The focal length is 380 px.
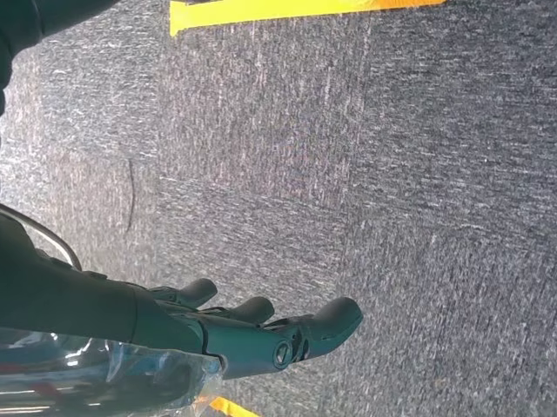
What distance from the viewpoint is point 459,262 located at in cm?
59.6

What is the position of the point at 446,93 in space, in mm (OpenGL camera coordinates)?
(243, 168, -561)

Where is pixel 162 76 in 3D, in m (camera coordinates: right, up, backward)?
(-0.252, 0.285, -0.798)

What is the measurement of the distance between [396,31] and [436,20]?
0.055m

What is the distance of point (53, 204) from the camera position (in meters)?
1.092

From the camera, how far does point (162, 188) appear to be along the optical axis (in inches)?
33.91

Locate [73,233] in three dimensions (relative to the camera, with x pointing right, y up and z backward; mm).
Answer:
(-608, -74, -1070)

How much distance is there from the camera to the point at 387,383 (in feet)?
2.273

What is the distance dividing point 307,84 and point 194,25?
276 millimetres

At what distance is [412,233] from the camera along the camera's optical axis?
619 millimetres

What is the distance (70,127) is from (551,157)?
1050mm

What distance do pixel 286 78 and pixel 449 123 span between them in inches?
10.96

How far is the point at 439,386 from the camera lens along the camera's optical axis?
647 mm

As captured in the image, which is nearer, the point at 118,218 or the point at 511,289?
the point at 511,289

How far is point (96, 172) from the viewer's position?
967mm

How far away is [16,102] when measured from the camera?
1.083 m

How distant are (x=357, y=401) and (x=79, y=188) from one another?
87.8cm

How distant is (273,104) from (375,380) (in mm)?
545

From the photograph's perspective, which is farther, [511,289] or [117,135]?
[117,135]

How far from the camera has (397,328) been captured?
0.664 metres
